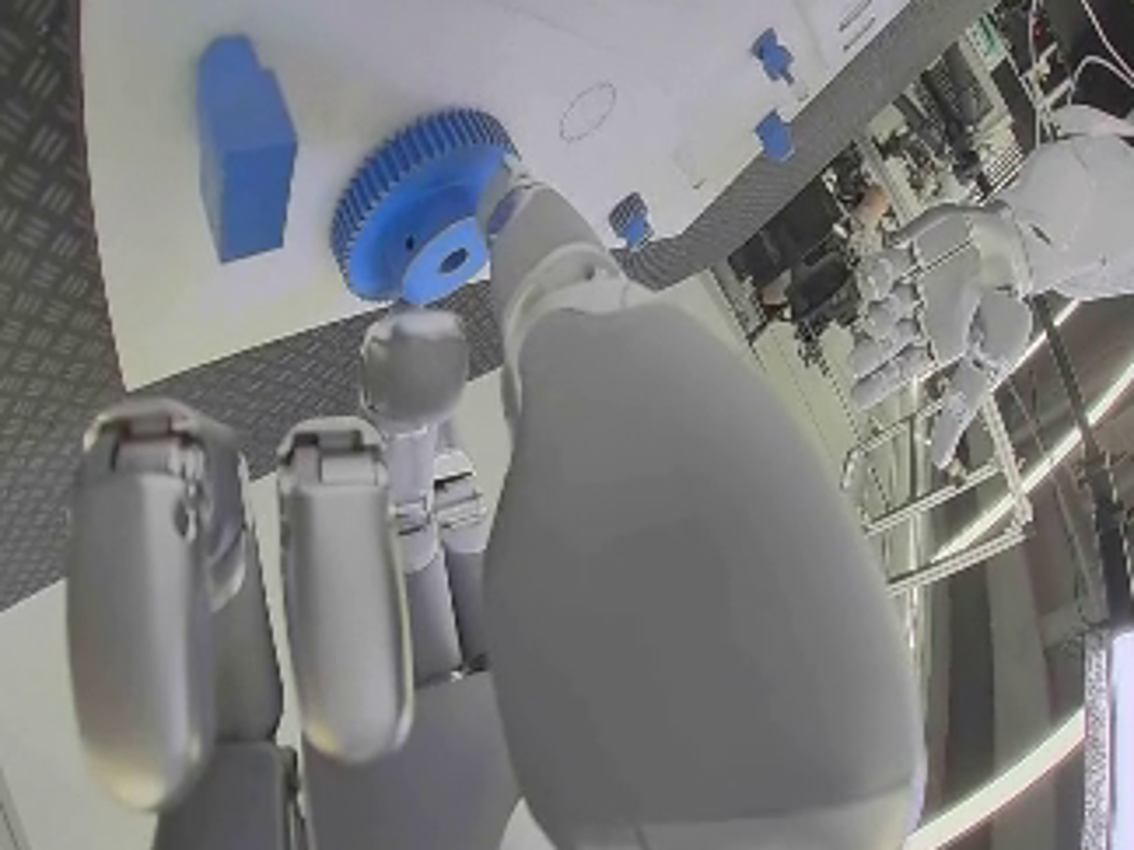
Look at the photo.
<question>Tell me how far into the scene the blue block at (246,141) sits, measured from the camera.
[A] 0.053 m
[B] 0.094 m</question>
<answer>[A] 0.053 m</answer>
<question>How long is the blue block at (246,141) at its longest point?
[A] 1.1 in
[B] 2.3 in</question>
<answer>[A] 1.1 in</answer>
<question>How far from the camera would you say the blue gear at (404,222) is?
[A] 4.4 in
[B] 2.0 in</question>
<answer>[A] 4.4 in</answer>
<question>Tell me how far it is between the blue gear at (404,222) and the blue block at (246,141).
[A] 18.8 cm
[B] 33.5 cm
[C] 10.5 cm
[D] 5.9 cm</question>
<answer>[D] 5.9 cm</answer>
